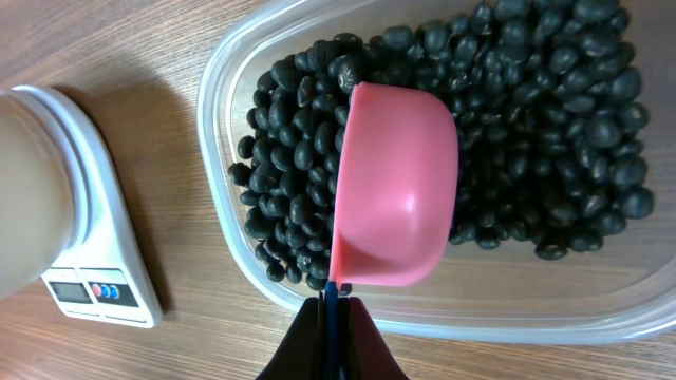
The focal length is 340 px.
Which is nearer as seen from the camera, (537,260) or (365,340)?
(365,340)

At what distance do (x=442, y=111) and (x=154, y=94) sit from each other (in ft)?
0.72

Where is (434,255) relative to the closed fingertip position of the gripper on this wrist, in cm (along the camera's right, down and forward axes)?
(3.0, -1.5, 0.7)

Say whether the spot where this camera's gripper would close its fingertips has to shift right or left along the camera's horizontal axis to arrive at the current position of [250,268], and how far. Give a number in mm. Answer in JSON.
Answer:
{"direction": "left", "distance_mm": 35}

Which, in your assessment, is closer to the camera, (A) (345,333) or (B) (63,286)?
(A) (345,333)

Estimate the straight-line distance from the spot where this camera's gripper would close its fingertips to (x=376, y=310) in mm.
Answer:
124

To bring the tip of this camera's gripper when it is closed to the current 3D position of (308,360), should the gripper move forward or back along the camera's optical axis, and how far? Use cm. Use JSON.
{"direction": "back", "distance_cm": 3.3}

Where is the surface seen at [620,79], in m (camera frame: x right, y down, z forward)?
(0.086, -0.033, 0.102)

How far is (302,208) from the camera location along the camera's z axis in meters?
0.14

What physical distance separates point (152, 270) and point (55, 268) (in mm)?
115

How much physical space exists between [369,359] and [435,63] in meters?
0.10

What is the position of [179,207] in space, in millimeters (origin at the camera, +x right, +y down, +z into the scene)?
(-120, 14, 264)

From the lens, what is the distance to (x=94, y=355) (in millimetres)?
390

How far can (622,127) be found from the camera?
0.349 ft

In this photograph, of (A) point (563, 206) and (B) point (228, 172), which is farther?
(B) point (228, 172)

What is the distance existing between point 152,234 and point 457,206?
0.25 metres

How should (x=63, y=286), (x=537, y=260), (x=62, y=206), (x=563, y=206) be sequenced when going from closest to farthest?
(x=563, y=206)
(x=537, y=260)
(x=62, y=206)
(x=63, y=286)

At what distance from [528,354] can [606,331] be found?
0.04 m

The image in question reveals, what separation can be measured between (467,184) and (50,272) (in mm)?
398

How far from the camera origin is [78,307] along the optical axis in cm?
33.8

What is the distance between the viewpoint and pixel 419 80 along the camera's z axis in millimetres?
127

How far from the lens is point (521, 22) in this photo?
10.8 cm

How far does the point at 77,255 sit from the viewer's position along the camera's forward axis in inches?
11.86

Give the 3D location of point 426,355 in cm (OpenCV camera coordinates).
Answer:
(5.5, 9.9, 20.3)

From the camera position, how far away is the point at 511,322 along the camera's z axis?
0.578 ft

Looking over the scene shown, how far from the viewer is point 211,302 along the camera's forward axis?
27.5 centimetres

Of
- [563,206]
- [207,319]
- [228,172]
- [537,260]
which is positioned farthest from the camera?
[207,319]
